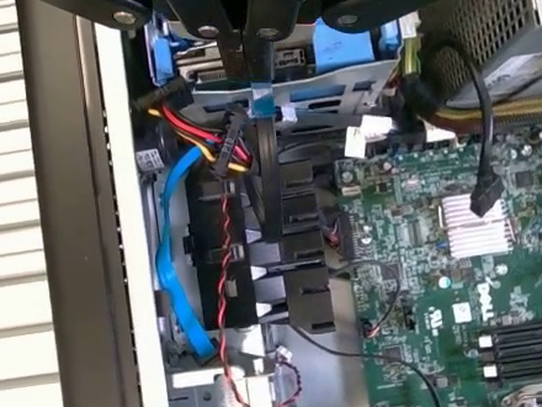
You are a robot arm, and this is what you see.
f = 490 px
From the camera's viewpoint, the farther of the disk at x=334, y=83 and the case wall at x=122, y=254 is the disk.
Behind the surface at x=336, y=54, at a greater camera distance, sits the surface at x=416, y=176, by 134 millimeters.
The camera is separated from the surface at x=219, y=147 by 184 millimeters.
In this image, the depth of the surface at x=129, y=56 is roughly 222 millimeters.
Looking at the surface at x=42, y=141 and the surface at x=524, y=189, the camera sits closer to the surface at x=42, y=141.
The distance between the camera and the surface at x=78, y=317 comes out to 207 millimeters.
